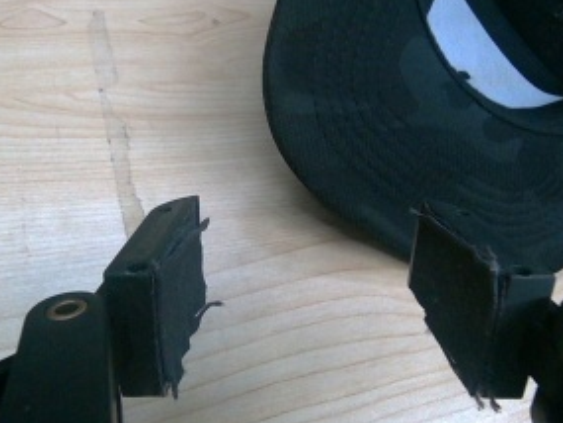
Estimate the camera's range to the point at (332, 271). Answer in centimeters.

About 18 cm

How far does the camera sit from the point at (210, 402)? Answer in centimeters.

About 15 cm

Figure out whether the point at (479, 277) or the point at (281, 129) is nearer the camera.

The point at (479, 277)

